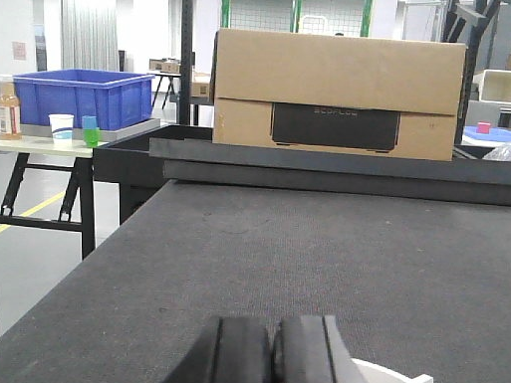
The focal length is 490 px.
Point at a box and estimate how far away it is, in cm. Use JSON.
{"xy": [288, 95], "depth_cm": 98.1}
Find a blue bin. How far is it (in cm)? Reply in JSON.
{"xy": [118, 96], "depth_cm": 180.1}
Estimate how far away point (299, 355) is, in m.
0.09
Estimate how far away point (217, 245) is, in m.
0.66
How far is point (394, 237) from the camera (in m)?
0.72
